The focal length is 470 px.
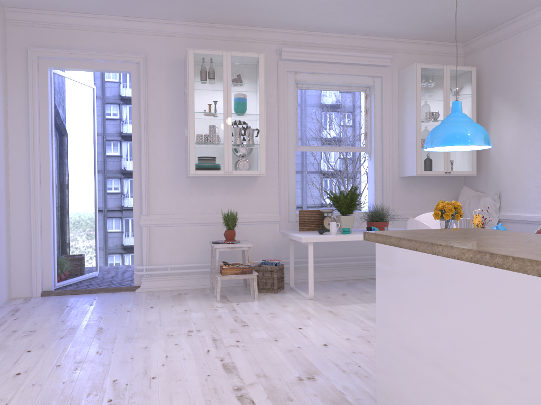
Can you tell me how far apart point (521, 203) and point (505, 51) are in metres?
1.74

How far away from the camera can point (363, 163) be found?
7.25m

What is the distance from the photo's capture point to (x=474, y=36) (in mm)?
5682

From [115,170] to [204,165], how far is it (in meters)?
3.91

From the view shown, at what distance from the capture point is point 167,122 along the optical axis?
5.14 metres

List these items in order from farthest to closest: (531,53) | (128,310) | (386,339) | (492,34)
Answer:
(492,34), (531,53), (128,310), (386,339)

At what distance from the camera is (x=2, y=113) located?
4585mm

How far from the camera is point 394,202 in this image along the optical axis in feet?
19.1

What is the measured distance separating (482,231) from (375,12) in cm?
341

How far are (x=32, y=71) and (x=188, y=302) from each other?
112 inches

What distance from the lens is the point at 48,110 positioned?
4.90 metres

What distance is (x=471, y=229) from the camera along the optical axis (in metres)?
2.43

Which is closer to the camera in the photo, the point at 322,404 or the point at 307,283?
the point at 322,404

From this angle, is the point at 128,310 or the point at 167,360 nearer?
the point at 167,360

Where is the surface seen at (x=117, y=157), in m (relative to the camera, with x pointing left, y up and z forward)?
(2.69, 0.78, 8.20)

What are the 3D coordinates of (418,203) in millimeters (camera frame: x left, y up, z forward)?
(-1871, -10, 5914)

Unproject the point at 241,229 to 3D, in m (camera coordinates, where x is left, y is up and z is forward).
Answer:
(0.34, -0.31, 5.36)

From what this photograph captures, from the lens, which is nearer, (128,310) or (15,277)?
(128,310)

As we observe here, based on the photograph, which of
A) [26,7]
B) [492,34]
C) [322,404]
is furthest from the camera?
[492,34]

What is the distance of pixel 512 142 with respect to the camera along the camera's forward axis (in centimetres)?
526

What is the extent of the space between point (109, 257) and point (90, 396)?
6077 millimetres

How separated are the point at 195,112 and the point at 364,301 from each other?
2.54 metres

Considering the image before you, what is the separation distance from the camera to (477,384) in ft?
5.07
